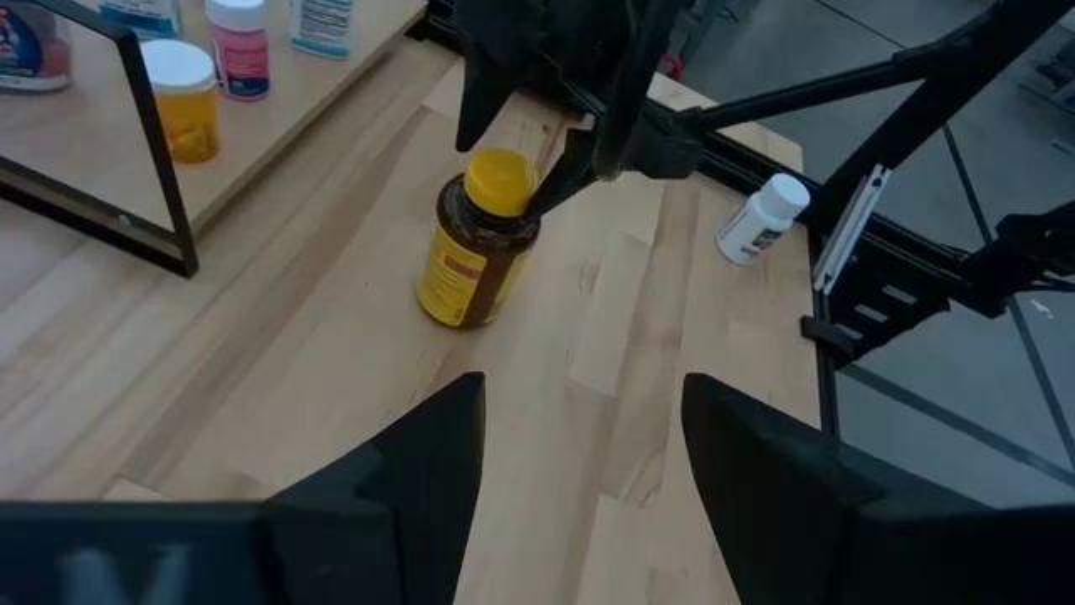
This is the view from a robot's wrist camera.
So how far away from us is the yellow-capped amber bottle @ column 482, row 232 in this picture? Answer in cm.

34.3 cm

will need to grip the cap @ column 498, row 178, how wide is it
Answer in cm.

4.3 cm

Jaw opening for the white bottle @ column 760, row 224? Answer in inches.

1.9 in

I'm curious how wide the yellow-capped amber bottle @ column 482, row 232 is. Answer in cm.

6.2 cm

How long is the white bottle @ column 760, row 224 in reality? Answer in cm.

10.2 cm

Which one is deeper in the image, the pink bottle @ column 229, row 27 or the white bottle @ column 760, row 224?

the white bottle

